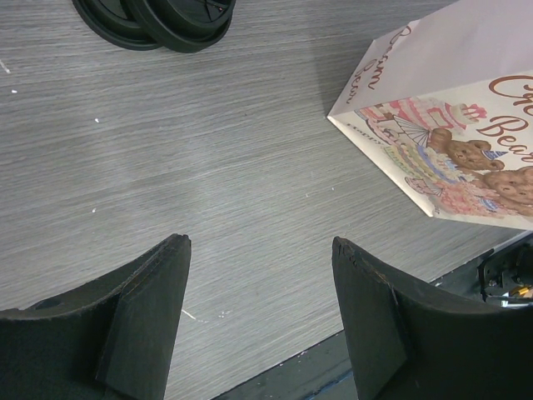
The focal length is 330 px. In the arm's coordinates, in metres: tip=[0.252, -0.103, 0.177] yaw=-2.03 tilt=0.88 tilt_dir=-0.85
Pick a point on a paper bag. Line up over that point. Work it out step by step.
Paper bag: at (435, 102)
Spot straight below the gripper: (186, 208)
Error right in the image ≈ 0.160 m
Error up in the image ≈ 0.085 m
Image right, in the arm's axes = (cos(yaw), sin(yaw)) = (cos(-2.03), sin(-2.03)) = (-0.443, -0.896)
Image up, in the arm's axes = (-sin(yaw), cos(yaw)) = (0.896, -0.443)
Move = error right × image right + error up × image up = 0.160 × (-0.443, -0.896) + 0.085 × (0.896, -0.443) = (0.005, -0.181) m
Goal = tip + move = (0.252, -0.103) + (0.005, -0.181) = (0.257, -0.284) m
Length of the move = √(0.005² + (-0.181)²) = 0.181 m
Lined up before the move (within 0.02 m)? 0.181 ≥ 0.02, so no
